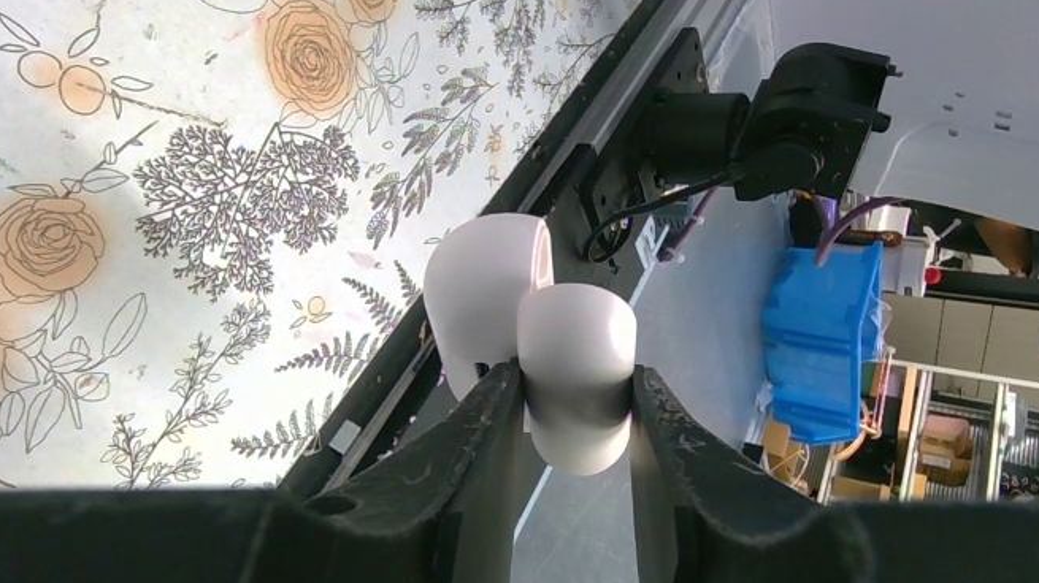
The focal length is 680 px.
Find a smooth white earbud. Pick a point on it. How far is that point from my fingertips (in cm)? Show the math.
Where the fingertips would meet: at (573, 378), depth ≈ 14.9 cm
Smooth white earbud: at (578, 323), depth ≈ 12.6 cm
Ahead = object depth − fingertip depth = 12.6 − 14.9 = -2.3 cm
Right of the fingertips ≈ 0.1 cm
Down from the fingertips ≈ -1.3 cm
Total distance = √(ahead² + right² + down²) = √((-2.3)² + 0.1² + (-1.3)²) = 2.6 cm
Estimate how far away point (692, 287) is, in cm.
60.5
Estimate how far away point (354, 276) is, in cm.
27.2
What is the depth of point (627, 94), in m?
0.44
